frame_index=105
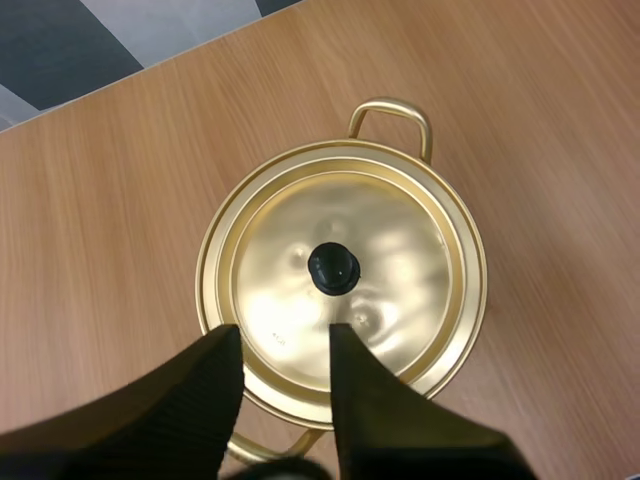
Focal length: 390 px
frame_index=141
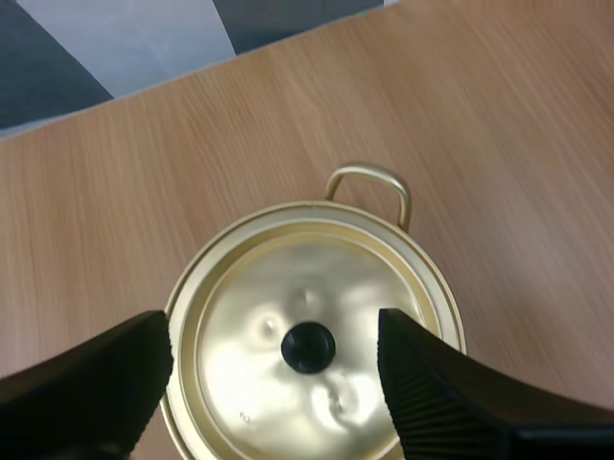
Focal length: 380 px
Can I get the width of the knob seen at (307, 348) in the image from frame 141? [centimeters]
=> roughly 2.6 cm
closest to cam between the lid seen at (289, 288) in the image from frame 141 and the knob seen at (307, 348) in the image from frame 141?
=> Pretty sure it's the knob.
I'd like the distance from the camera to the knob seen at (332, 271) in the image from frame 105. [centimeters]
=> I'd say 20.2 cm.
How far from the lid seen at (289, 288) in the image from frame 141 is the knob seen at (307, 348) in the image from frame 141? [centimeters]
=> Best guess: 4.6 cm.
